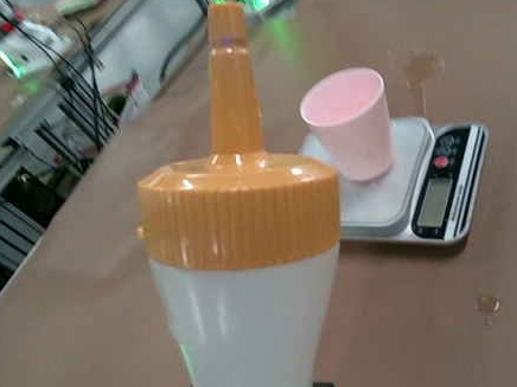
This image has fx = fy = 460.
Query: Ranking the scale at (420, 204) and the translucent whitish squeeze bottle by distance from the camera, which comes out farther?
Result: scale
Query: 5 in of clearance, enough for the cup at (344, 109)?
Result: yep
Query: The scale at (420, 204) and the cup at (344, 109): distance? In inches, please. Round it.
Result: 4
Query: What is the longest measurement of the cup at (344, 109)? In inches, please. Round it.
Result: 4
